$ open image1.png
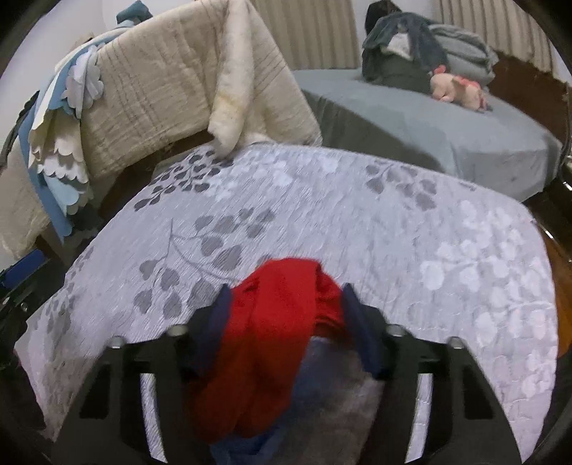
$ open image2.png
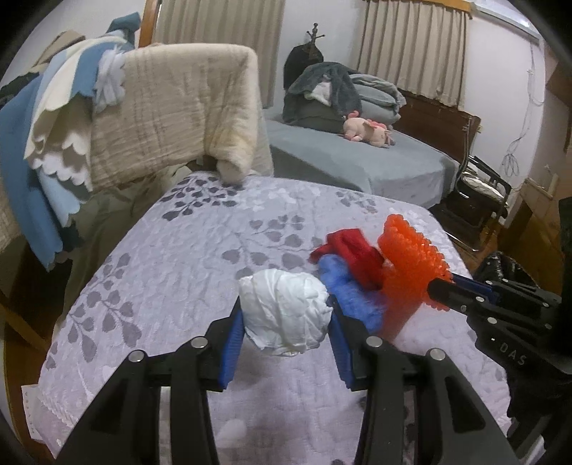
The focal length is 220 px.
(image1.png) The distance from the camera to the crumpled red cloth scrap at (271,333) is 3.5 in.
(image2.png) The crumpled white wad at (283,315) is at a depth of 3.6 in.
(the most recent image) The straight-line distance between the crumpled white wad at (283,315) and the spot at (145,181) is 72.3 in.
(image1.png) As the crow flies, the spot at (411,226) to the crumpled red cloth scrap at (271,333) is 5.9 in.
